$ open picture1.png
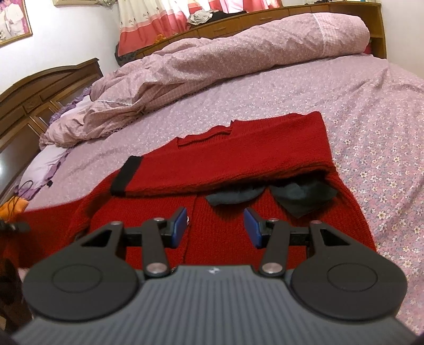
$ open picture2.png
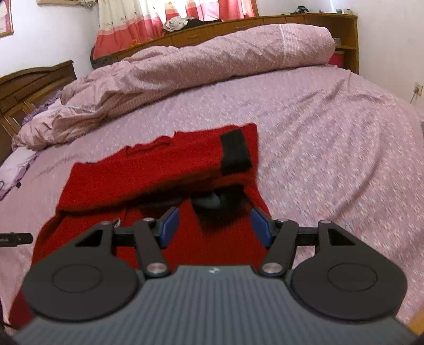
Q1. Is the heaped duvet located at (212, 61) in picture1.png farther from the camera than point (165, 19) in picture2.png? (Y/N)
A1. N

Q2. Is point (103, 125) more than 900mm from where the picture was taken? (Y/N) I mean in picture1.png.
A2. N

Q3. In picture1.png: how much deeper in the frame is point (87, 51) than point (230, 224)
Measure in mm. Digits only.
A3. 1430

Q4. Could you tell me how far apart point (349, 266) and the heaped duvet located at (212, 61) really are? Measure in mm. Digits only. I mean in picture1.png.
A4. 727

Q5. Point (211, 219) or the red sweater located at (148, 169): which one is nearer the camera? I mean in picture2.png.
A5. point (211, 219)

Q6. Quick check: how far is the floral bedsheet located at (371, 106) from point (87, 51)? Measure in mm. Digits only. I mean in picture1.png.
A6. 2568

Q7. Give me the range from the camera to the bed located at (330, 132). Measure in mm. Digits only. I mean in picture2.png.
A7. 321

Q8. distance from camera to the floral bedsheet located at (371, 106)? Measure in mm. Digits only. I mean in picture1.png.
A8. 304

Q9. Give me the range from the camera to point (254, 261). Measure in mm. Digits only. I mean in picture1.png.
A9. 190

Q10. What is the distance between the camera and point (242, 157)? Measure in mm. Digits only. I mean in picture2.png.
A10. 261

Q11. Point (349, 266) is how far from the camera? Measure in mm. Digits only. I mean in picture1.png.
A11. 48

